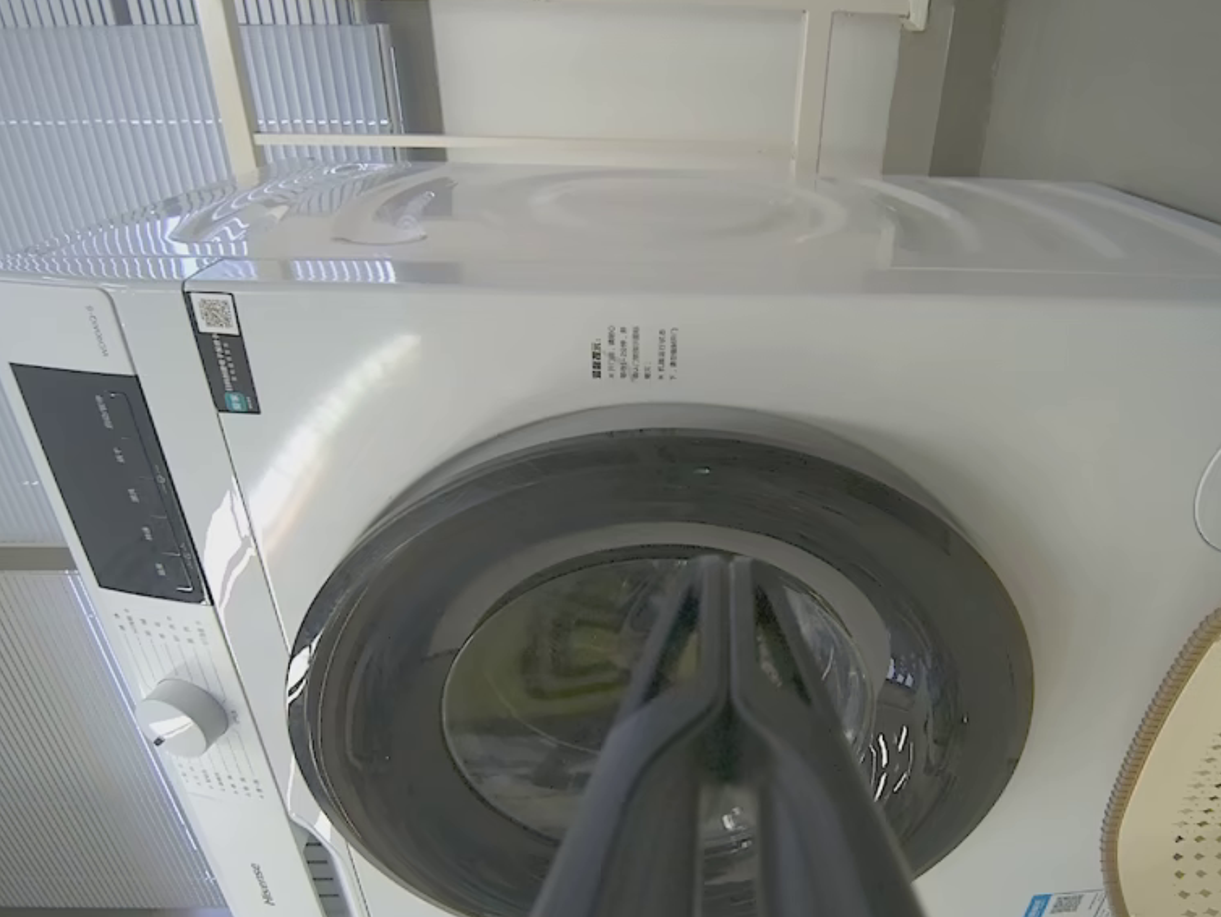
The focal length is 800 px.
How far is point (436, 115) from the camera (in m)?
1.065
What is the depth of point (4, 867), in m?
1.727
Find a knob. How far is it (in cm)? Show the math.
Position in the image: (182, 716)
Endpoints: (151, 692), (210, 746)
Size in the image = √((210 - 151)² + (746 - 692)²) = 80 px
Actual size ≈ 5.1 cm
Depth = focal length × actual size / size in the image = 800 × 5.1 / 80 = 51.0 cm
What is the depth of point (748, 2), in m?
0.984
